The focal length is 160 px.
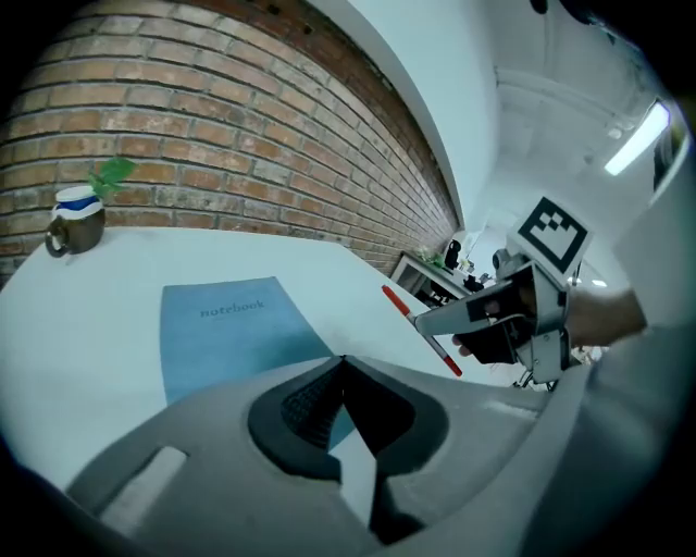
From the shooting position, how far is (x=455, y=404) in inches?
1.81

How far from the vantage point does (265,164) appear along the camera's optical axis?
0.400 metres

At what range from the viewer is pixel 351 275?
403 millimetres

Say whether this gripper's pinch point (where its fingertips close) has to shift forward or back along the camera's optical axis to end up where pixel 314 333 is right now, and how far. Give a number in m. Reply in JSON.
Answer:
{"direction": "forward", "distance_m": 0.073}

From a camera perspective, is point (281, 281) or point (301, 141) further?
point (301, 141)

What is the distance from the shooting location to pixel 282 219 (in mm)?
537

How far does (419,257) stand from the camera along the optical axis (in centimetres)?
140.8

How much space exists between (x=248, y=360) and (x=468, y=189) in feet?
6.790

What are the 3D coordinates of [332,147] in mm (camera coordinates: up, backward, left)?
(449, -494, 41)

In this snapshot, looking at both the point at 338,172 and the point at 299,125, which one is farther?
the point at 338,172

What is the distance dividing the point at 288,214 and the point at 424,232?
1.380 metres

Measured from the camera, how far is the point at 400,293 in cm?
43.3

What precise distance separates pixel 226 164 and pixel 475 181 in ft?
7.222

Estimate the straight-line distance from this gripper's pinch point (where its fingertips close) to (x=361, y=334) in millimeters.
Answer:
128

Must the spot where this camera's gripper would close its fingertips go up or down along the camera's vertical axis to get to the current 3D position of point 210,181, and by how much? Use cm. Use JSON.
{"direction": "up", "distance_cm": 30.0}

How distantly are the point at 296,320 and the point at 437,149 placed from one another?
3.738 ft

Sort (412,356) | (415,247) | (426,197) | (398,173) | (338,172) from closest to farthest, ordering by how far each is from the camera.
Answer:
1. (412,356)
2. (338,172)
3. (398,173)
4. (426,197)
5. (415,247)

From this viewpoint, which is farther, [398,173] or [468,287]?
[468,287]

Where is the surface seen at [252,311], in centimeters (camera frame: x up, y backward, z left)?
(-4.2, -17.1, 10.4)

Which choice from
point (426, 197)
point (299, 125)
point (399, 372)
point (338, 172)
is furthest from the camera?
point (426, 197)

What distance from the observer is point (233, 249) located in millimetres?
283

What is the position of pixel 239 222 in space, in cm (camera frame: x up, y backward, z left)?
(16.1, -44.5, 32.0)

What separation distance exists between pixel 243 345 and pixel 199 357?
0.040 metres

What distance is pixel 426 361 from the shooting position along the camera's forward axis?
0.754 ft

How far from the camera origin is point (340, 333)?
218mm

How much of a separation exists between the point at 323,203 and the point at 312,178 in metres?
0.111

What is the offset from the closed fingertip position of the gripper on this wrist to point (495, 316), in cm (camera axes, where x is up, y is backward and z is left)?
(1.6, -0.6, -12.9)
